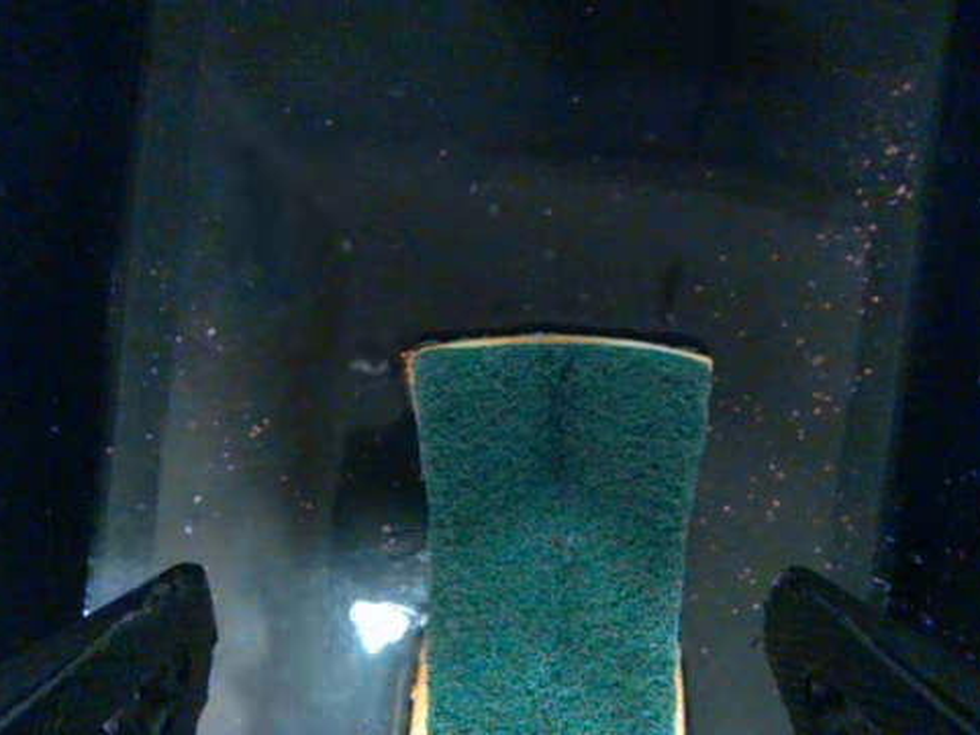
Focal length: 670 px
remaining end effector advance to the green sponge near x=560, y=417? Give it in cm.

4.7 centimetres

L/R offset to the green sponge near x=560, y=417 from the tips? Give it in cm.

1.5 centimetres right

